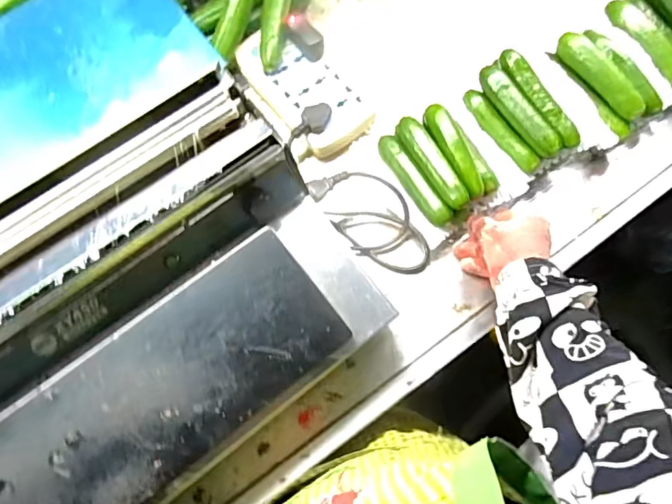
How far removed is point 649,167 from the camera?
1.942 feet

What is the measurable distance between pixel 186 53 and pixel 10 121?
15.9cm

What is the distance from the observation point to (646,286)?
50.66 inches

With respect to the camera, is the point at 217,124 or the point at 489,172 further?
the point at 489,172

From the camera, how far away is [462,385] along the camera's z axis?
72.4 cm

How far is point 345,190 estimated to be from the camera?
590mm

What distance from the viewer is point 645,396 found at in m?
0.357

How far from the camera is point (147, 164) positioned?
41.8 centimetres

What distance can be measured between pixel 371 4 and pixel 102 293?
494 mm

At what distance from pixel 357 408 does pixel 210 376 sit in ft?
0.546

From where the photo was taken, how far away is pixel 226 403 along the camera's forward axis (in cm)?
41.3

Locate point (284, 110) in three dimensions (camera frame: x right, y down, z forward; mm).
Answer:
(-63, -173, 594)

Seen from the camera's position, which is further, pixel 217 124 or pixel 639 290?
pixel 639 290

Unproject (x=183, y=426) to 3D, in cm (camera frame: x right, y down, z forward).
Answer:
(-12.3, 14.1, 40.9)

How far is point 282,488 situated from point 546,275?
31.7 cm

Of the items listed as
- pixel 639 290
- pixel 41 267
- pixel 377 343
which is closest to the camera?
pixel 41 267

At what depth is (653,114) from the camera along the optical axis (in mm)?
588

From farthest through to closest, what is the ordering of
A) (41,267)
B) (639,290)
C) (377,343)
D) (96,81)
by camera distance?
(639,290) → (377,343) → (96,81) → (41,267)

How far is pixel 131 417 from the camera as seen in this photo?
0.409 meters

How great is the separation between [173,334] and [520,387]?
0.306m

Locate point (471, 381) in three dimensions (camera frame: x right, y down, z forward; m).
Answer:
(0.200, 0.190, 0.725)

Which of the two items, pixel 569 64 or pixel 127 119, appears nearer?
pixel 127 119

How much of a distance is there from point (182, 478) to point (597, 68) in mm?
595
